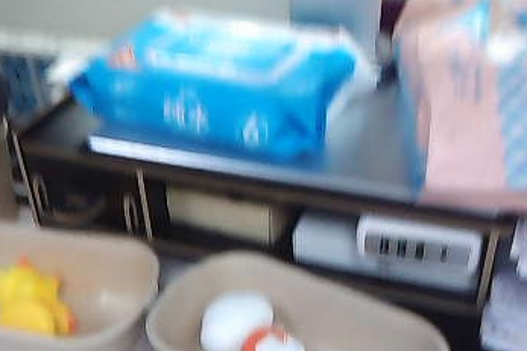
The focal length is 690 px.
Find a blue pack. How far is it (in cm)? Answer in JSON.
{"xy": [201, 79], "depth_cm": 48.2}
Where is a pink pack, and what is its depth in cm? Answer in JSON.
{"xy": [504, 132], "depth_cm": 39.9}
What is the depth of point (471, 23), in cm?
45.5
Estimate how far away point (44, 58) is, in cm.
75.2
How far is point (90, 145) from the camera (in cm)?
52.0
